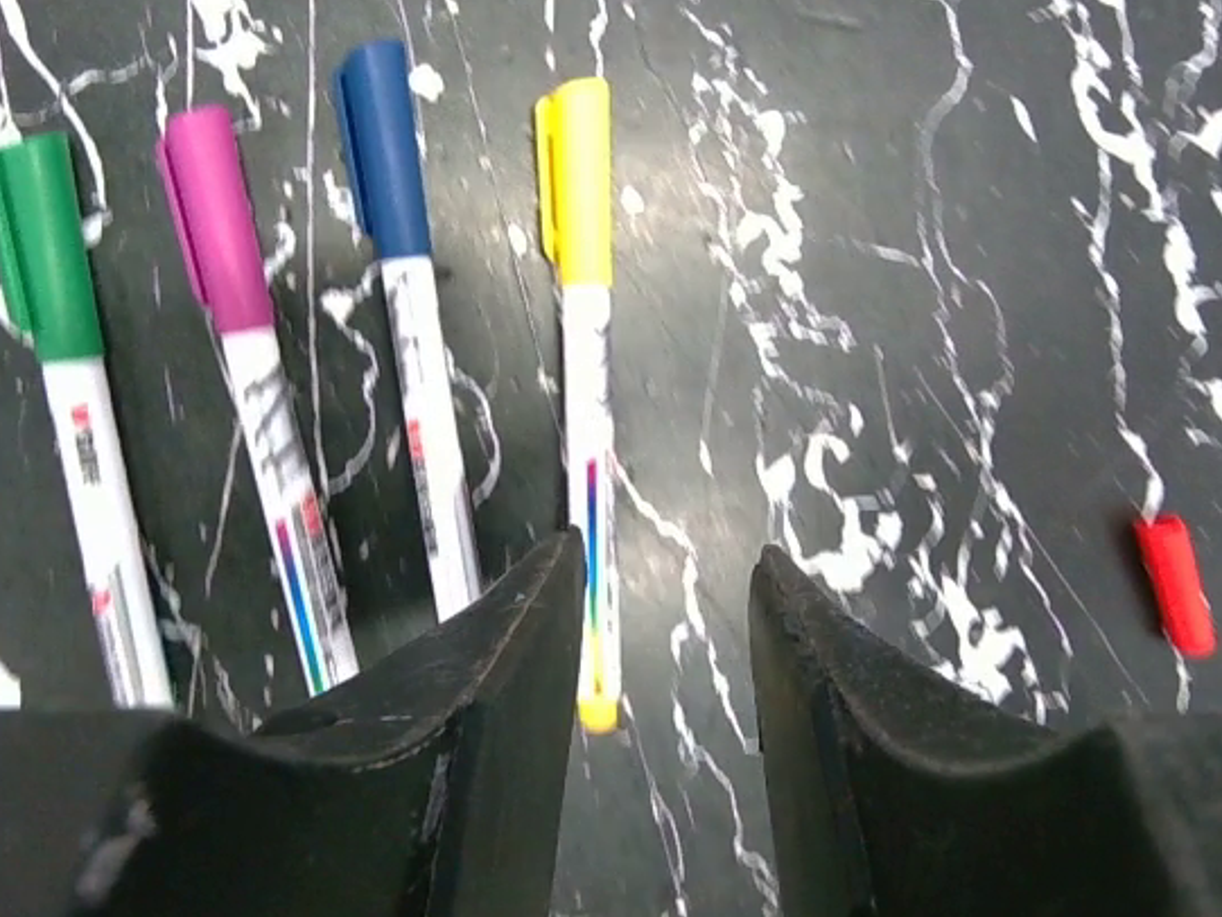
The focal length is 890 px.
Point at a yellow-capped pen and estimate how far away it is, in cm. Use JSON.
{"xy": [570, 116], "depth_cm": 17.9}
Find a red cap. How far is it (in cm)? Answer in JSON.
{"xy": [1164, 538], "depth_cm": 23.9}
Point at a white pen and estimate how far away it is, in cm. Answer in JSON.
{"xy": [28, 190], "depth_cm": 15.6}
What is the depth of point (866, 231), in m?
0.212
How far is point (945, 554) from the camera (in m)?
0.232
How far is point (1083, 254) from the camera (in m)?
0.229
